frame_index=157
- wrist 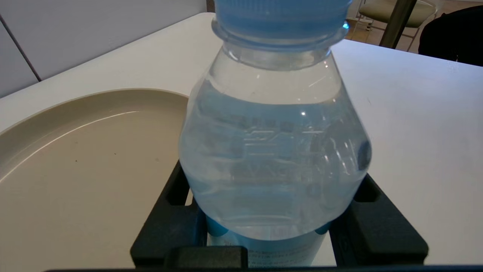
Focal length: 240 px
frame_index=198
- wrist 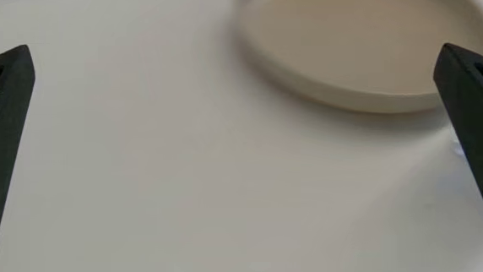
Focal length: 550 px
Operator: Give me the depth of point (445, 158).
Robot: 39.1 cm, roughly.
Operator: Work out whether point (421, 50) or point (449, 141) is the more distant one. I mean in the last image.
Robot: My answer is point (421, 50).
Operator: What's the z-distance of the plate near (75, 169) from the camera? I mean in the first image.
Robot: About 22.3 cm.
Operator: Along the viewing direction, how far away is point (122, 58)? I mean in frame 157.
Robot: Roughly 41.0 cm from the viewpoint.
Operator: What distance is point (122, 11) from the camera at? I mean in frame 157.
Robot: It's about 42.5 cm away.
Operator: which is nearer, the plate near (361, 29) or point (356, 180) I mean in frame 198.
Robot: Pretty sure it's point (356, 180).
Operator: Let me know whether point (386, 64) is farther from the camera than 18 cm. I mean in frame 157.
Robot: Yes.
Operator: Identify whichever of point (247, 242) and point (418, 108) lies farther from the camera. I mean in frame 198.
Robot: It would be point (418, 108).
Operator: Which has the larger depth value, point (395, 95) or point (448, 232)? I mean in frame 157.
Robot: It would be point (395, 95).
